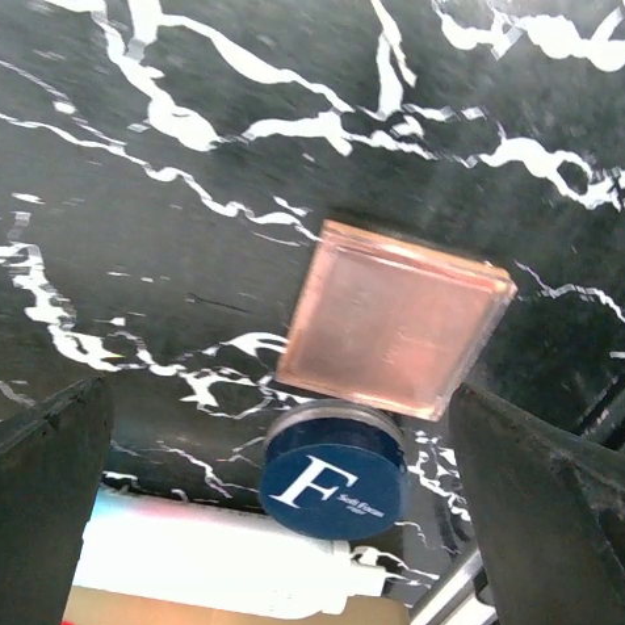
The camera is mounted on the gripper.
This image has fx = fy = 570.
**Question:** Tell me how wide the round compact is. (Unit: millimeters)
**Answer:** 58 mm

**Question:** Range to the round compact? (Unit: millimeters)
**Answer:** 227 mm

